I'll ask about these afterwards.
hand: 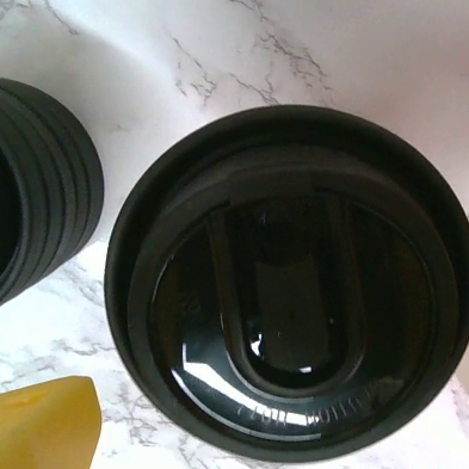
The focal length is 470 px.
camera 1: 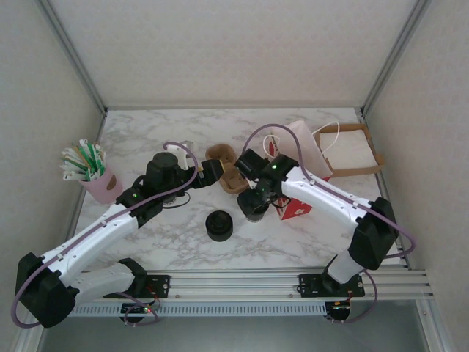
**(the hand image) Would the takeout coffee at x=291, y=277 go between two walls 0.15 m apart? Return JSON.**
{"result": true}

